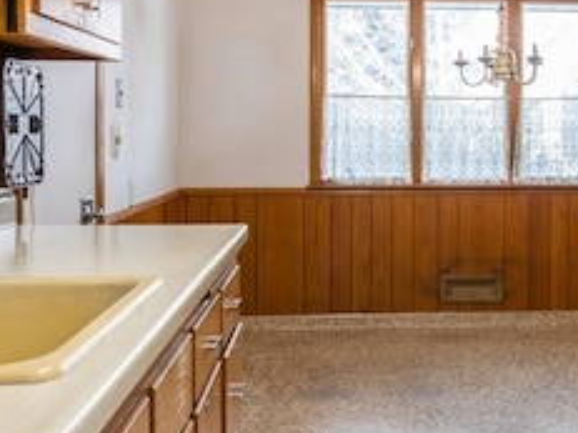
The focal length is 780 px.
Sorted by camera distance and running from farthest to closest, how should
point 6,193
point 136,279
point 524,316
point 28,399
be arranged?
point 524,316, point 6,193, point 136,279, point 28,399

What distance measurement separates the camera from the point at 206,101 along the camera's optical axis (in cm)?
494

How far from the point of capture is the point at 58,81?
9.20 feet

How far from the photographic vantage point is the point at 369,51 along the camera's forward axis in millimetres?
4891

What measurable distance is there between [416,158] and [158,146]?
62.6 inches

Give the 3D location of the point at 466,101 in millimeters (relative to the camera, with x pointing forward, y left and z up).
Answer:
(4829, -1141, 737)

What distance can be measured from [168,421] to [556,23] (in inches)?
169

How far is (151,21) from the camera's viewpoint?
161 inches

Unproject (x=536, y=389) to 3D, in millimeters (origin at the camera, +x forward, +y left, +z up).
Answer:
(3675, -1189, -822)

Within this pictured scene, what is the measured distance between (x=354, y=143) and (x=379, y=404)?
1882 millimetres

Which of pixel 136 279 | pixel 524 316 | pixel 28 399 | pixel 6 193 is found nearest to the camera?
pixel 28 399

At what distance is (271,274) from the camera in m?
4.99

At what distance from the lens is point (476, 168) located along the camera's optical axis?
16.0ft

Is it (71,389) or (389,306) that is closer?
(71,389)

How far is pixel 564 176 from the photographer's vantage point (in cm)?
485

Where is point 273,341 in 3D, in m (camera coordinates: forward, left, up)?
(4.72, 0.06, -0.72)

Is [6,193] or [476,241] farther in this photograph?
[476,241]

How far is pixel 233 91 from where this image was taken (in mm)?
4932

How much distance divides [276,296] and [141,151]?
146 centimetres

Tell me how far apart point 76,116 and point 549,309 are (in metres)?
3.22

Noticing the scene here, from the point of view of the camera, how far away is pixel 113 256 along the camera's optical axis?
1779 millimetres

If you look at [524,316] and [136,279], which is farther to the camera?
[524,316]

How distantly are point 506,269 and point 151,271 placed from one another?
12.2ft
